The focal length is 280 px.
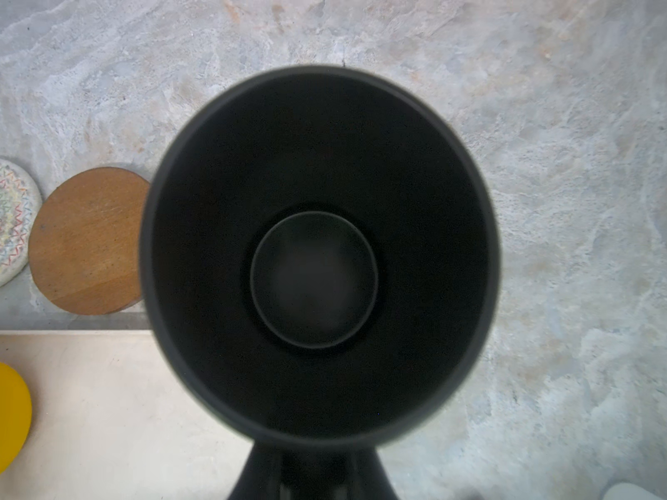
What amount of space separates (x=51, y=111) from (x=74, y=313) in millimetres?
170

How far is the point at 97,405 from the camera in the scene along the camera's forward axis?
0.191 meters

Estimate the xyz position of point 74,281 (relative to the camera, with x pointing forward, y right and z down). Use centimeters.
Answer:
(19.6, -19.5, 2.2)

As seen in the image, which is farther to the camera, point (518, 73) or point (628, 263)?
point (518, 73)

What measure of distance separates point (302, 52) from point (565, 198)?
247 millimetres

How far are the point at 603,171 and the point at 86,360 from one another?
42.6 centimetres

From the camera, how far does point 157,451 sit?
0.619ft

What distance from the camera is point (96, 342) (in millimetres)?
198

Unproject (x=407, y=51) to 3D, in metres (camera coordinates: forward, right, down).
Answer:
(0.253, 0.064, -0.164)

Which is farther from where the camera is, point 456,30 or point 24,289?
point 456,30

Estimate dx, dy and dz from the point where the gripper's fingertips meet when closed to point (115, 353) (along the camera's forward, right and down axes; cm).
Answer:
(10.3, -15.4, 2.2)

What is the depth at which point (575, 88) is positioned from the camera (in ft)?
0.835

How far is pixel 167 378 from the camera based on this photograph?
197mm

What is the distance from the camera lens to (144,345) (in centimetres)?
19.9

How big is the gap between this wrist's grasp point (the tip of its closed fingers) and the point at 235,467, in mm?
145

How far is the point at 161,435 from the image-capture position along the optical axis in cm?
19.0

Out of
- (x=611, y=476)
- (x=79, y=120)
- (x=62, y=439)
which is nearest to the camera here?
(x=62, y=439)

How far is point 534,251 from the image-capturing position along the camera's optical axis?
0.755ft

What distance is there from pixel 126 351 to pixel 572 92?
410mm

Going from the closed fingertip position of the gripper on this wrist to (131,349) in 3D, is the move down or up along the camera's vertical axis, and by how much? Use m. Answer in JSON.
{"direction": "down", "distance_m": 0.019}

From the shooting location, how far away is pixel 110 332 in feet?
0.617

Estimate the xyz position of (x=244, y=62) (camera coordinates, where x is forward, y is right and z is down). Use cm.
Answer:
(24.4, -8.0, -15.7)

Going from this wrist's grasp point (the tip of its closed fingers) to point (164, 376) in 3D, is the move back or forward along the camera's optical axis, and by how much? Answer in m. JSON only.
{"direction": "forward", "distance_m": 0.103}

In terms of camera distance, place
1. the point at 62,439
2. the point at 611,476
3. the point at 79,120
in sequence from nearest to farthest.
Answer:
the point at 62,439 < the point at 611,476 < the point at 79,120

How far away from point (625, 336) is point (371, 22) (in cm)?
31.1

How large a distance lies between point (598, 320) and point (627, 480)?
0.325 ft
